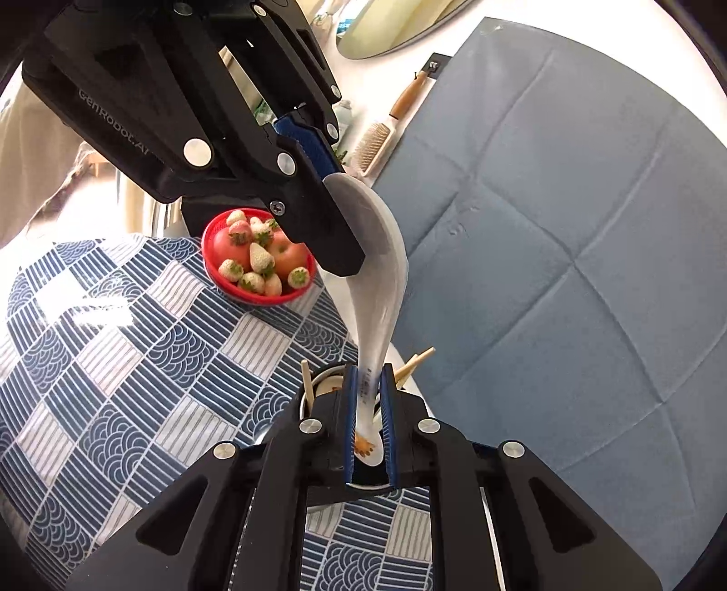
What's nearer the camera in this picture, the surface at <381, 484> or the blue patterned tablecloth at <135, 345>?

The surface at <381, 484>, by the look of it.

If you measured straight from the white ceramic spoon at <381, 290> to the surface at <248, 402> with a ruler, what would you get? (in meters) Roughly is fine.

~0.28m

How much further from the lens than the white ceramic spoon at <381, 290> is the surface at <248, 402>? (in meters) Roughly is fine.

My estimate is 0.20m.

